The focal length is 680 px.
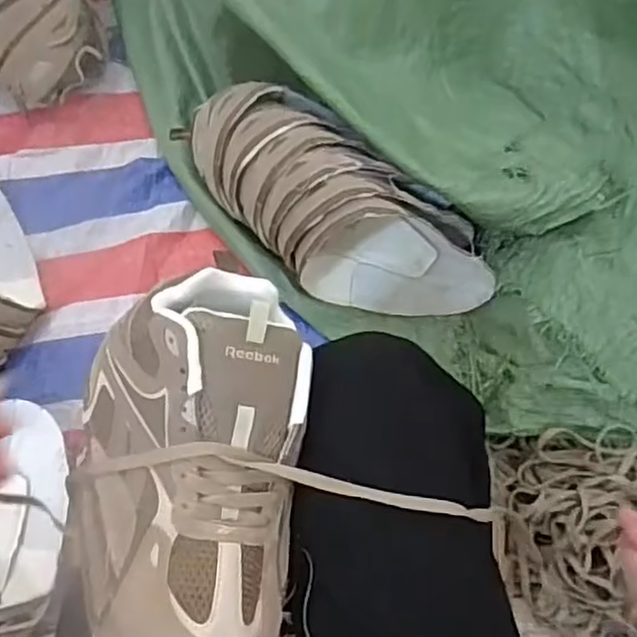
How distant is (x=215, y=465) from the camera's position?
0.375m

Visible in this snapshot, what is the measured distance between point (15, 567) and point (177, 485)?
0.466 m

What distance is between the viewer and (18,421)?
2.450 ft

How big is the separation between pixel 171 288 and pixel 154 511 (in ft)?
0.466

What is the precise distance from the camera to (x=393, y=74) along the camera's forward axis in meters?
0.819

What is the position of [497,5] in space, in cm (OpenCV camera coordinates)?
(21.1, -37.3, 86.5)

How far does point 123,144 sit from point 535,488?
66.5 centimetres

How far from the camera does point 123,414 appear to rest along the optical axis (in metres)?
0.392

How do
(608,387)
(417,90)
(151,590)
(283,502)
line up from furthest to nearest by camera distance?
(417,90) → (608,387) → (283,502) → (151,590)

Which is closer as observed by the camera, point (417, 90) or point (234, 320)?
point (234, 320)

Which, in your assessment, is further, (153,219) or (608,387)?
(153,219)

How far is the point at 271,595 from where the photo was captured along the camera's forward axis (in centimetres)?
39.2

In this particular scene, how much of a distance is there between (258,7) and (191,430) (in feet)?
1.825

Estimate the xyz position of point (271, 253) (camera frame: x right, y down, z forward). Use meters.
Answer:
(-0.060, -0.078, 0.838)

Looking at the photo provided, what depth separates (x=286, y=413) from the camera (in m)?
0.401

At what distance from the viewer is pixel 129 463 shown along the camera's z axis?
384mm

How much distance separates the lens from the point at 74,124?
91.8cm

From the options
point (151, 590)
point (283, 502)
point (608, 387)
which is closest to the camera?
point (151, 590)

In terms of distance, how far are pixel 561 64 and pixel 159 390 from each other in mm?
703

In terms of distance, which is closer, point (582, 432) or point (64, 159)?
point (582, 432)

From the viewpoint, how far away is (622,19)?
30.84 inches

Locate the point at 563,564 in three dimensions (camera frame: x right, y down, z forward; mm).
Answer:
(261, 266, 751)

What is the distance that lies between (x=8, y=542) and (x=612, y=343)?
68.3 centimetres
